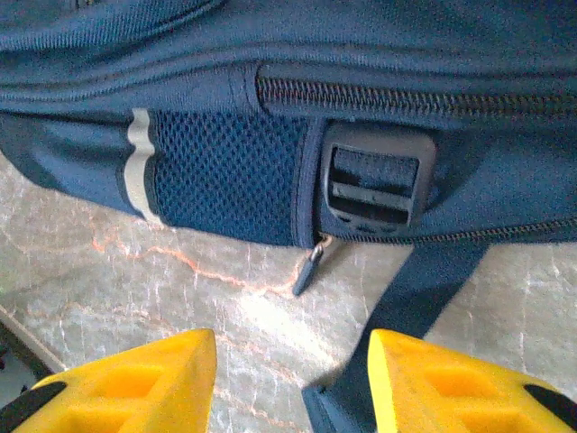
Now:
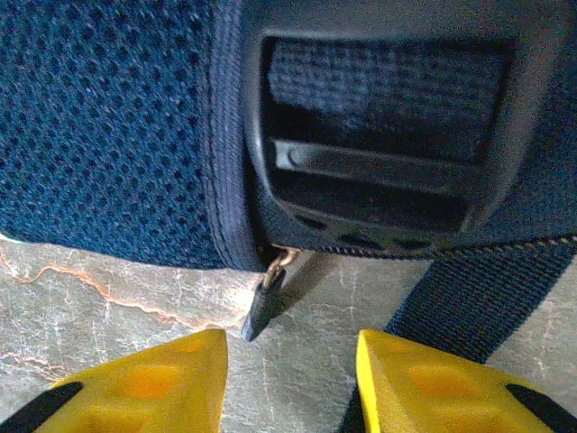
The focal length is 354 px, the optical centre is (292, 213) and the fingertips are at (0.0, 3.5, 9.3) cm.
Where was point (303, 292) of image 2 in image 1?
[331, 269]
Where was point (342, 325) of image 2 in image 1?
[354, 289]
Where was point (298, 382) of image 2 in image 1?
[324, 326]
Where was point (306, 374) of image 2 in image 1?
[329, 321]
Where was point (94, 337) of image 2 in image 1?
[184, 297]
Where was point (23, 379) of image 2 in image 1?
[129, 325]
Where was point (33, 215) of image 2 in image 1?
[188, 209]
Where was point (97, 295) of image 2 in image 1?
[189, 268]
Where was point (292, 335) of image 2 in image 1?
[323, 296]
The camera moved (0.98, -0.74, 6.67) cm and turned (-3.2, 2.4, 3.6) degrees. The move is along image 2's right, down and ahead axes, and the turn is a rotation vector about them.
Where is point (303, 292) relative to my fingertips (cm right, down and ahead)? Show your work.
Match in image 1: (331, 269)
Lens distortion: small
Without the rotation = (331, 269) rotated by (3.2, -2.4, -3.6) degrees = (319, 247)
Disparity in y = 247 - 292 = -45 px
Pixels from centre = 247 - 213 = 34 px
Depth = (focal length * move down - pixels from centre * move ahead) / disparity = (354 * (-0.74) - 34 * 6.67) / (-45) = (-261.96 - 226.78) / (-45) = -488.74 / (-45) = 10.9 cm
Right of the camera = (x - centre x) * depth / focal length = (303 - 292) * 10.9 / 354 = 0.3 cm
Down from the camera = (y - centre y) * depth / focal length = (292 - 213) * 10.9 / 354 = 2.4 cm
Offset = (right, down, depth) - fingertips = (0.3, 2.4, 10.9) - (0.0, 3.5, 9.3) = (0.3, -1.1, 1.6) cm
Between the fingers? no
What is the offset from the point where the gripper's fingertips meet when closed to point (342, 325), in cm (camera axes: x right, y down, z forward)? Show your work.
Match in image 1: (354, 289)
Lens distortion: small
Without the rotation = (354, 289) rotated by (3.2, -2.4, -3.6) degrees = (342, 265)
Disparity in y = 265 - 325 = -60 px
Pixels from centre = 265 - 213 = 52 px
Depth = (focal length * move down - pixels from centre * move ahead) / disparity = (354 * (-0.74) - 52 * 6.67) / (-60) = (-261.96 - 346.84) / (-60) = -608.8 / (-60) = 10.1 cm
Right of the camera = (x - centre x) * depth / focal length = (342 - 292) * 10.1 / 354 = 1.4 cm
Down from the camera = (y - centre y) * depth / focal length = (325 - 213) * 10.1 / 354 = 3.2 cm
Offset = (right, down, depth) - fingertips = (1.4, 3.2, 10.1) - (0.0, 3.5, 9.3) = (1.4, -0.3, 0.8) cm
Between the fingers? maybe
